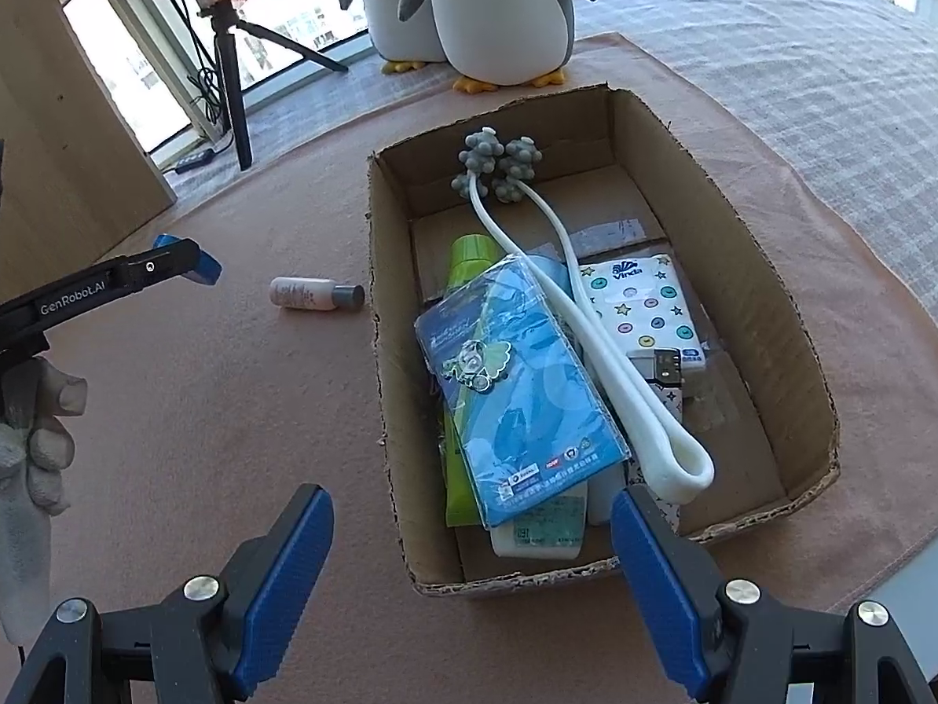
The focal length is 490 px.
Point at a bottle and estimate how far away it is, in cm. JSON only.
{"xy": [294, 293], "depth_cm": 30.9}
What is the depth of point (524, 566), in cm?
19.7
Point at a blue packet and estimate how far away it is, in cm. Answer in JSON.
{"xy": [535, 428], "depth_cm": 17.9}
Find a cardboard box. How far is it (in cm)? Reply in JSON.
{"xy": [622, 183], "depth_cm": 29.7}
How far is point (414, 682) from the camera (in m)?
0.19
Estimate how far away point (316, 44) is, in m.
0.52
